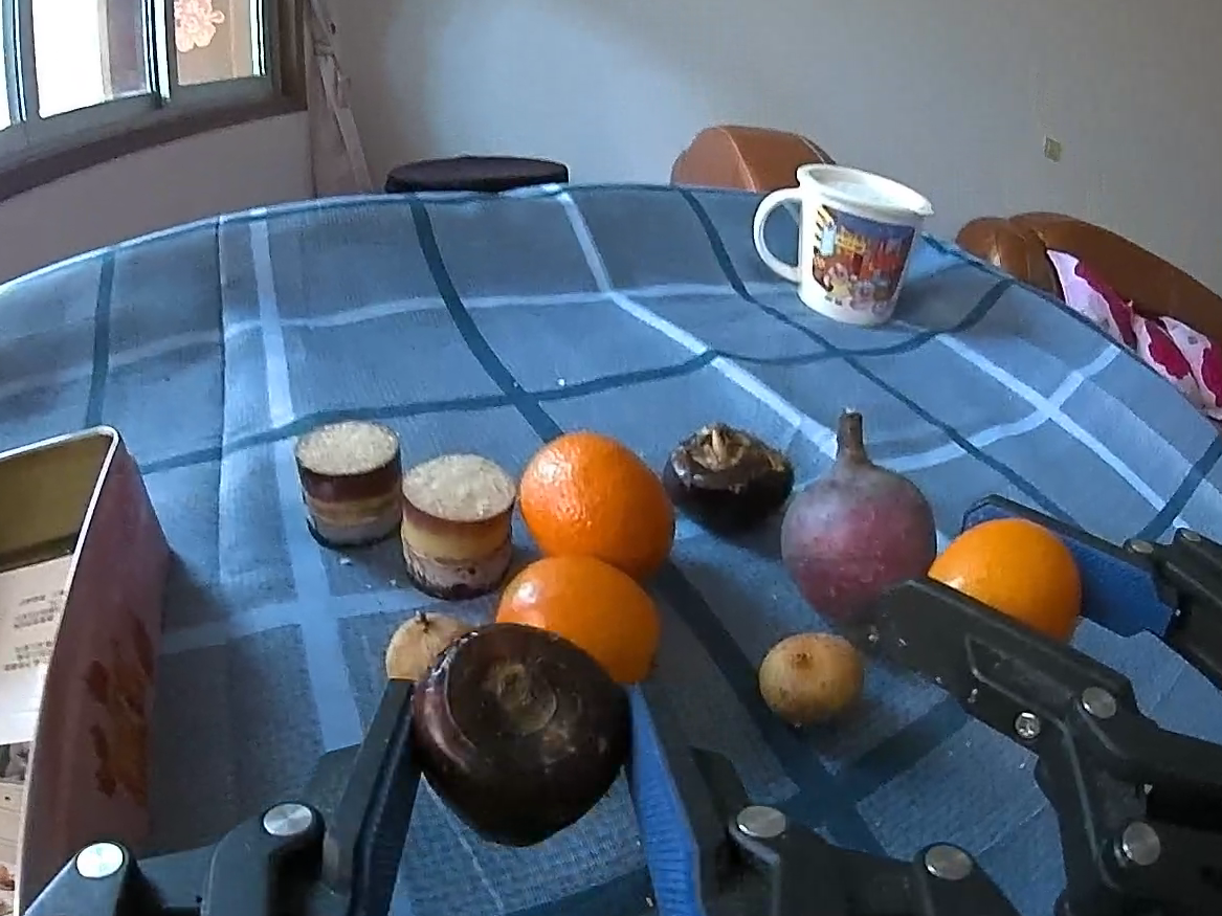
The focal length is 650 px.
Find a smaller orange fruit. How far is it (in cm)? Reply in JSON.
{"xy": [583, 601], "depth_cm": 15.0}
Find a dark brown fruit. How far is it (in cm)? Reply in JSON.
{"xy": [519, 723], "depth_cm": 10.4}
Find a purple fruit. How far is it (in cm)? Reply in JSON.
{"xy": [857, 534], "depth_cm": 15.8}
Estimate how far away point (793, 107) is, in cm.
188.4
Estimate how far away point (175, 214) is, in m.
1.41
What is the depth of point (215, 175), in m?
1.54
